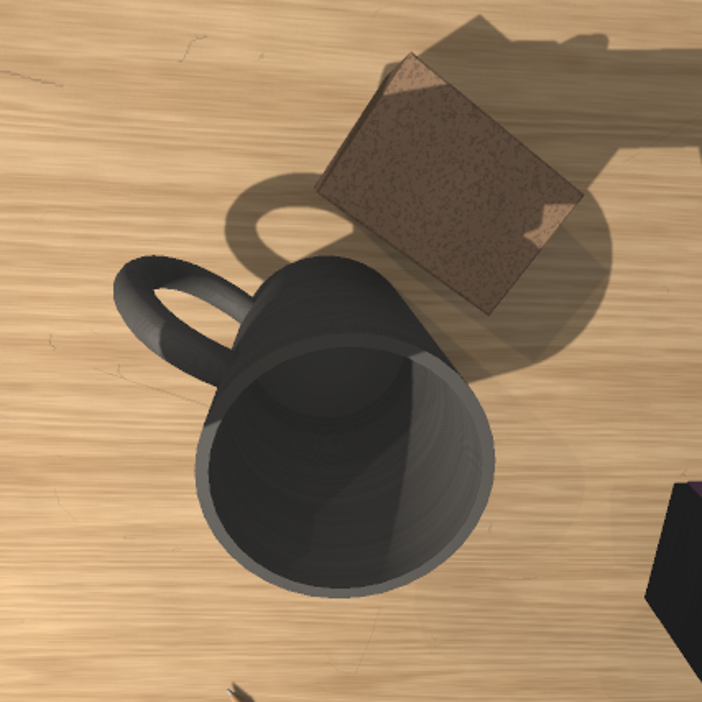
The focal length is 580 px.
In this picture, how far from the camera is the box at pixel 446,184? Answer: Approx. 16.6 centimeters
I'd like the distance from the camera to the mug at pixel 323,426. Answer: Approx. 22.6 centimeters
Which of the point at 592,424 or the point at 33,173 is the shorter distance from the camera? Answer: The point at 33,173
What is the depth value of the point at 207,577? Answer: Approx. 25.9 centimeters
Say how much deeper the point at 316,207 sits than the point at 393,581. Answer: Approx. 7.4 centimeters
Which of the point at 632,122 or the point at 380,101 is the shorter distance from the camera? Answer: The point at 380,101
